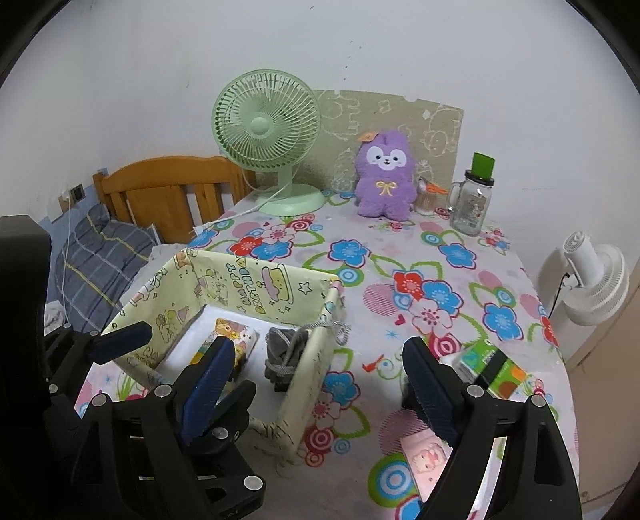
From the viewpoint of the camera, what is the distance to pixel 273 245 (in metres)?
0.451

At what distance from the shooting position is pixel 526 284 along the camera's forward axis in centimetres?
35.7

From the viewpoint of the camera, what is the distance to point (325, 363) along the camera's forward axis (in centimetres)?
21.3

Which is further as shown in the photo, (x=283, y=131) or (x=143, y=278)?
(x=143, y=278)

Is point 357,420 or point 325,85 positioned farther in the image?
point 325,85

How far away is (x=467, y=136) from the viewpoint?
46.5 cm

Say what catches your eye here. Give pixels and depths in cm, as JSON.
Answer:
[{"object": "flowery table", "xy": [400, 255], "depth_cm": 42.3}]

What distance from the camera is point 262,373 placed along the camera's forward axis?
0.244m

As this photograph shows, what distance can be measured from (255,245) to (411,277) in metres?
0.283

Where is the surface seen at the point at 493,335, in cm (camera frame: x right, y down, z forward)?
(24.8, 8.7, 27.6)

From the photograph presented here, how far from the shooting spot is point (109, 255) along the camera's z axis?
2.248 ft

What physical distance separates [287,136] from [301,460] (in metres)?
0.477

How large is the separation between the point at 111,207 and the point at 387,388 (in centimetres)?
137.3

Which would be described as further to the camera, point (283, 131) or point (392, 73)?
point (392, 73)

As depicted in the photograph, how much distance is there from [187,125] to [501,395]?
3.121 ft

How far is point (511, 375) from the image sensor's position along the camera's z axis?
17.8 cm

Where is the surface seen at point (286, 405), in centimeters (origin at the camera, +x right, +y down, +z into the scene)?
(-1.9, 8.0, 13.5)

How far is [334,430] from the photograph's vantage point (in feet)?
0.666
